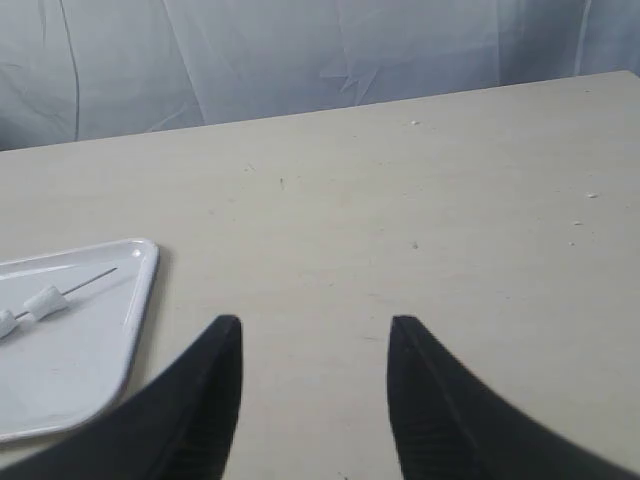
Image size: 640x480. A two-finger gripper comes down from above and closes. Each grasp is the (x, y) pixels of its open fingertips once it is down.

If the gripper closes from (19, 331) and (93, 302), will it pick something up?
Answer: No

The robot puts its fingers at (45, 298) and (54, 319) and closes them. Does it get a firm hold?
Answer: Yes

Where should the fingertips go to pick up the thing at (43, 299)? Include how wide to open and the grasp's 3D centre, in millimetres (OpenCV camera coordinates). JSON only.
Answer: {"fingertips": [[13, 322], [85, 294]], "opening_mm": 57, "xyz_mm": [-224, 75, 415]}

